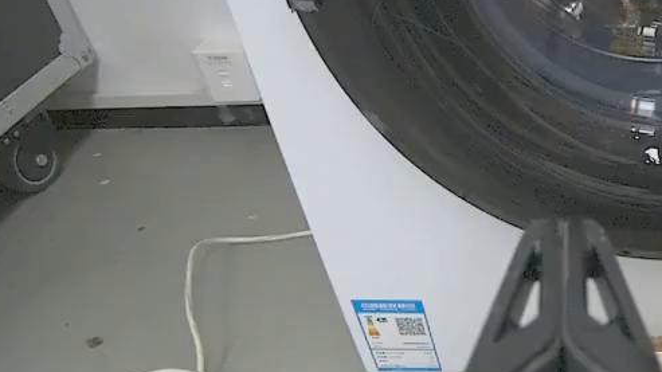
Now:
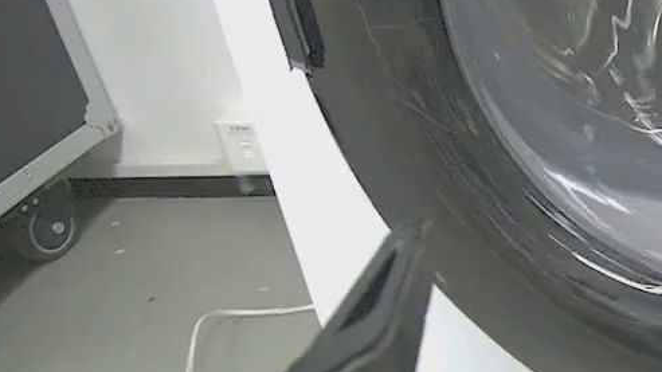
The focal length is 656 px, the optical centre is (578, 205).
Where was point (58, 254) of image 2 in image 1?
[43, 186]
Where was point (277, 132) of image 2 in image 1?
[274, 66]
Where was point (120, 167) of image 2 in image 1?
[97, 98]
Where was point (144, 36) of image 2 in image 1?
out of view
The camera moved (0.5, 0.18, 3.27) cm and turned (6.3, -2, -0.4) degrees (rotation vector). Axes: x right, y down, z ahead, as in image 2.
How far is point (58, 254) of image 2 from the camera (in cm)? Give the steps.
In image 1: (43, 186)
Lens distortion: too large to triangulate
Depth ≈ 102.7 cm
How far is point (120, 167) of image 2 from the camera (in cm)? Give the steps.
In image 1: (97, 98)
Lens distortion: too large to triangulate
Depth ≈ 113.4 cm
